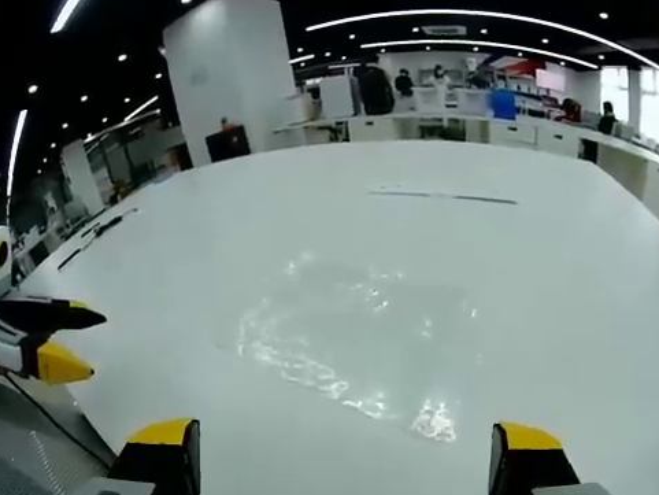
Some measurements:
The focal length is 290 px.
> So how far away from us is the spot at pixel (462, 220) in this picture? I need it in centimetres.
41.7
> What's the depth of the spot at pixel (108, 215) in this frame? I need it in centimetres.
110.6
> How far apart are the spot at pixel (462, 220) and the spot at pixel (245, 136) in real space, point to point? I need it in centimetres.
230.4
> Compared with the spot at pixel (129, 269), is the spot at pixel (255, 491) farther from the camera? Answer yes or no.
no
